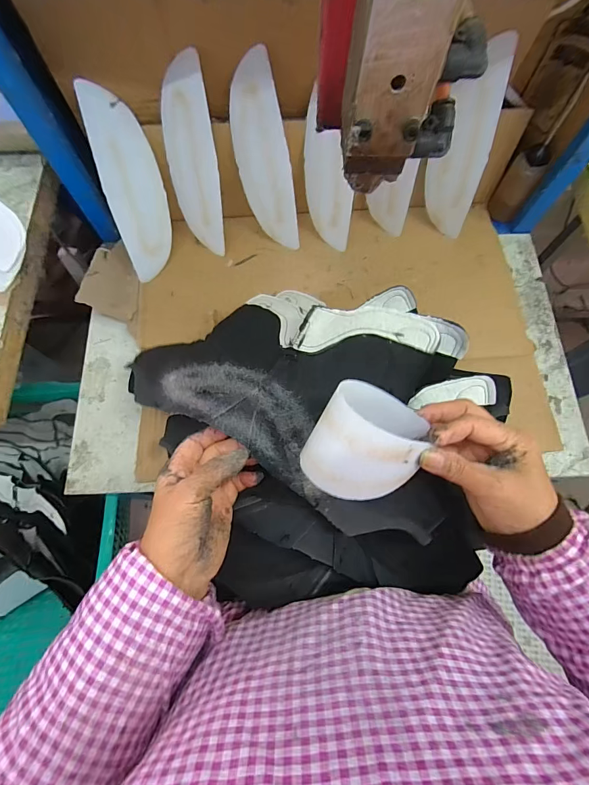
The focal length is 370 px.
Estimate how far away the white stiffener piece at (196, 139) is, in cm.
47.9
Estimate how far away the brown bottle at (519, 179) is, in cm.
53.0
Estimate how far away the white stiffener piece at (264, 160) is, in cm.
48.0
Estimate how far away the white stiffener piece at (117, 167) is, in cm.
48.2
